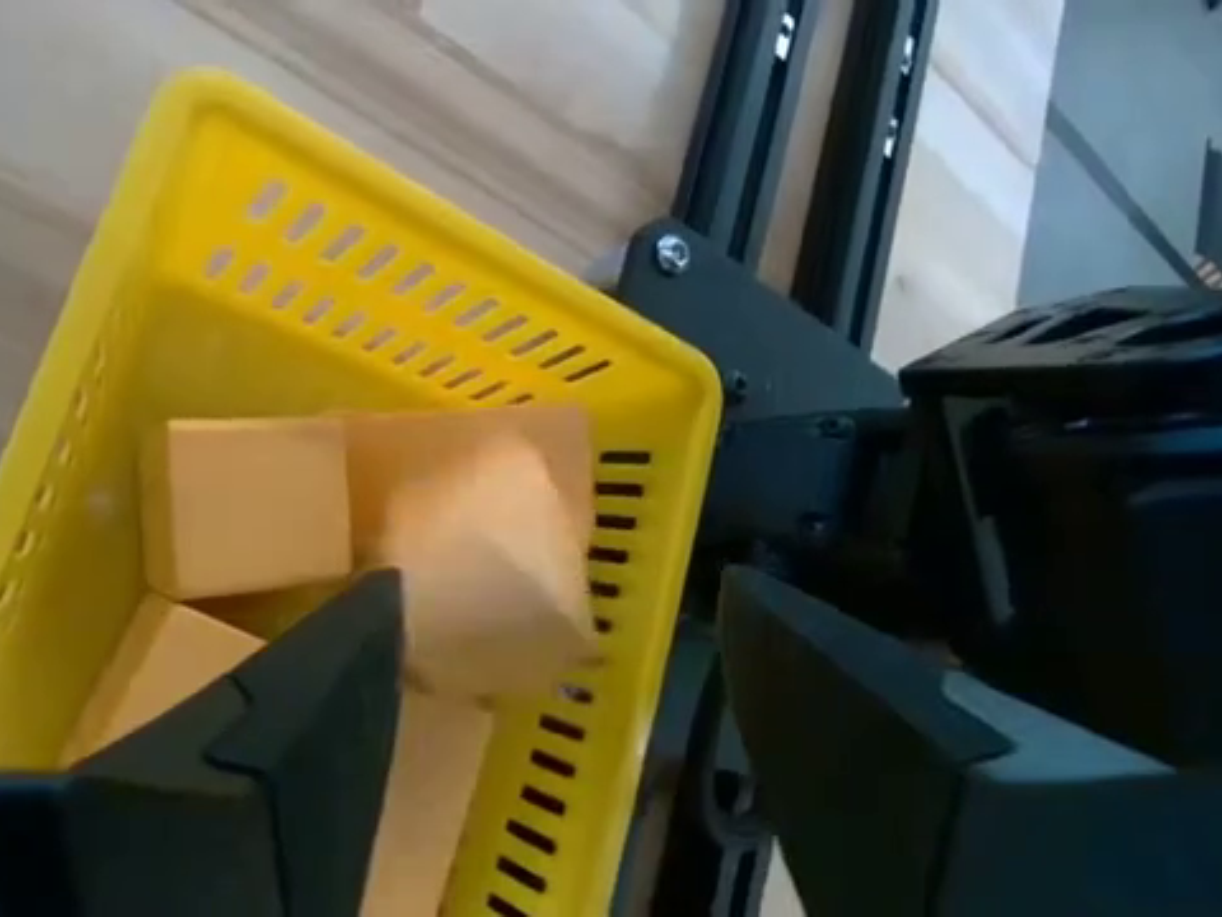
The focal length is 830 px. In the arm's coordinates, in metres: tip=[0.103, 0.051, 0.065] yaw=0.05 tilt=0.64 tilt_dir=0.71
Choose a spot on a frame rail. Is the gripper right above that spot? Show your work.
Frame rail: at (772, 151)
Spot straight below the gripper: (421, 567)
Gap right in the image ≈ 0.132 m
Gap up in the image ≈ 0.115 m
Image right, in the arm's axes = (cos(yaw), sin(yaw)) = (cos(0.05), sin(0.05)) = (0.999, 0.050)
Image up, in the arm's axes = (-sin(yaw), cos(yaw)) = (-0.050, 0.999)
Move = gap right × image right + gap up × image up = 0.132 × (0.999, 0.050) + 0.115 × (-0.050, 0.999) = (0.126, 0.121) m
New position = tip + move = (0.103, 0.051) + (0.126, 0.121) = (0.229, 0.172) m
Distance to move = √(0.126² + 0.121²) = 0.175 m
Lined up (within 0.02 m)? 0.175 ≥ 0.02, so no
